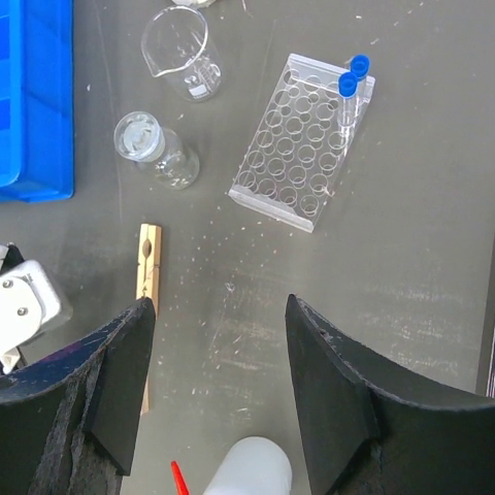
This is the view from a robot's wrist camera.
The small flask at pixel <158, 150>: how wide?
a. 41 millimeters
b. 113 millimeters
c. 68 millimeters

a

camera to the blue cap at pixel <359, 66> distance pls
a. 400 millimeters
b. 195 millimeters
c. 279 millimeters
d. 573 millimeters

c

